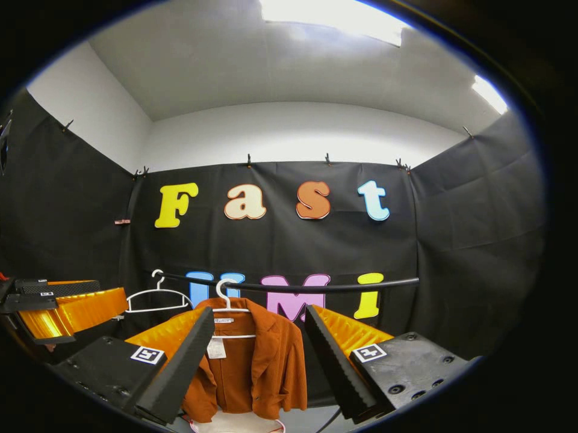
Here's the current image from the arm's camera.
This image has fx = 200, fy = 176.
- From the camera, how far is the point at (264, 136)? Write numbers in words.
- One hundred sixty-nine centimetres
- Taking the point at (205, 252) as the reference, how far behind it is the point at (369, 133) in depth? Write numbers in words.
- Ninety-four centimetres
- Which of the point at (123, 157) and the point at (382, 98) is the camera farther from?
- The point at (382, 98)
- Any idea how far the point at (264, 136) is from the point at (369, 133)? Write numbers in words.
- One hundred seventeen centimetres
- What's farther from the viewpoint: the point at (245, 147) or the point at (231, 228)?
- The point at (245, 147)
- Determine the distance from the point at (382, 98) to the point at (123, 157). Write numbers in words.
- Three hundred nineteen centimetres
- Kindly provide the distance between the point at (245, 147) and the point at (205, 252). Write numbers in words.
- One hundred eighteen centimetres
